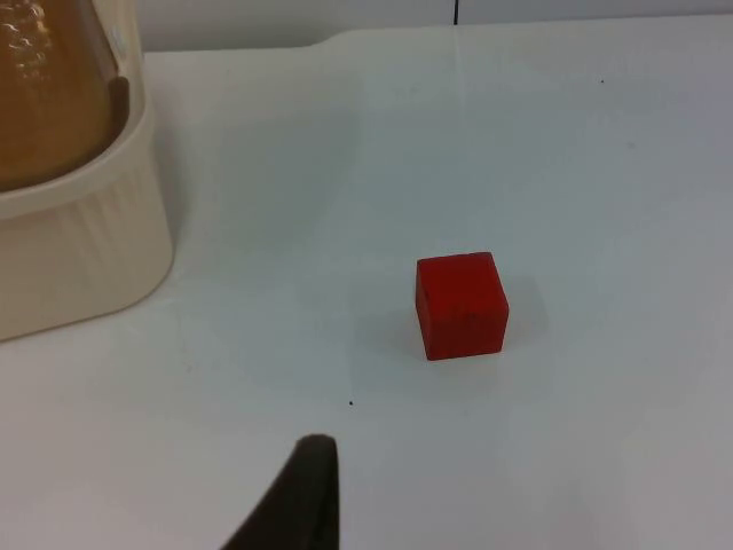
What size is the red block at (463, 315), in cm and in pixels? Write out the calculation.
Physical size: about 6.8 cm
Edges: (456, 254), (468, 356)
Size in the image = sqrt((468 - 456)^2 + (356 - 254)^2) = 103 px
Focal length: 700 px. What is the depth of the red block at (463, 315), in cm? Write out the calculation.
Distance from the camera = focal length * physical size / size in the image = 700 * 6.8 / 103 = 46.2 cm
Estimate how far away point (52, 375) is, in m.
0.47
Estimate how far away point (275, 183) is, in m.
0.58
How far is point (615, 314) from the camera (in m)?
0.48
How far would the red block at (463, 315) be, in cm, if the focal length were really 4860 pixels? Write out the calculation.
Distance from the camera = focal length * physical size / size in the image = 4860 * 6.8 / 103 = 320.9 cm
